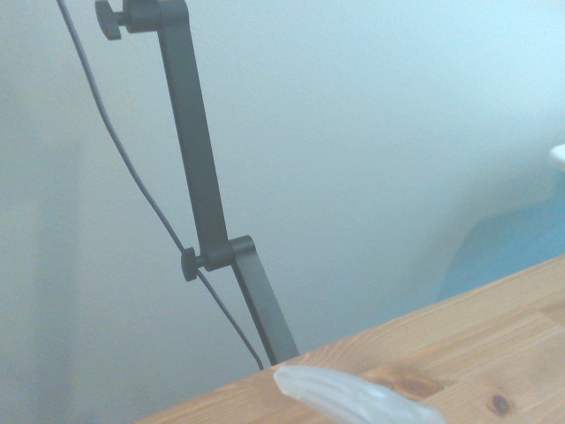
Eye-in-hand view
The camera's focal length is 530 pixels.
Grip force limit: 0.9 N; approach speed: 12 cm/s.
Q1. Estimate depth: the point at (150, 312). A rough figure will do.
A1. About 709 mm.

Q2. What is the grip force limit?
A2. The grip force limit is 0.9 N.

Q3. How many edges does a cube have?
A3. A cube has 12 edges.

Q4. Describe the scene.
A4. A wooden surface with visible knots fills the lower right, with a pale translucent object at the bottom edge. Behind it, a jointed arm with adjustment knobs stands against a plain pale wall, with a cable running alongside. Something blue is partly visible at the right.

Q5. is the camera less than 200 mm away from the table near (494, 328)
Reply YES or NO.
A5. NO.

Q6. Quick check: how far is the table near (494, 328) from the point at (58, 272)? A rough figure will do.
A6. About 474 mm.

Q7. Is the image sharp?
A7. No, the image looks soft and slightly hazy.

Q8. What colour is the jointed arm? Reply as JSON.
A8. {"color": "black"}

